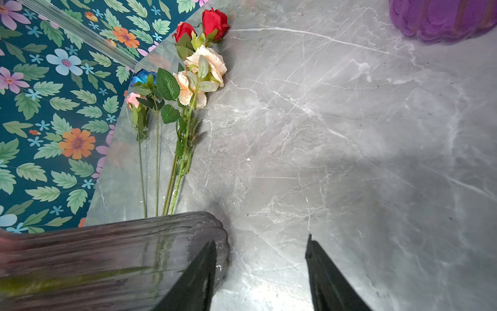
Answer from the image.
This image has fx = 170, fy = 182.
Given a maximum fingertip travel of 7 inches, is the purple vase at (435, 21) out of reach of the gripper? Answer yes or no.
Yes.
Centring the dark vase at (109, 267) horizontally in the frame: does it need to travel right or left?
Right.
which way does the dark vase at (109, 267) move in the image to get to the purple vase at (435, 21), up or down?
Up.
Does moving the gripper forward 2 inches result in the fingertips stopping short of the dark vase at (109, 267)? Answer yes or no.
No.
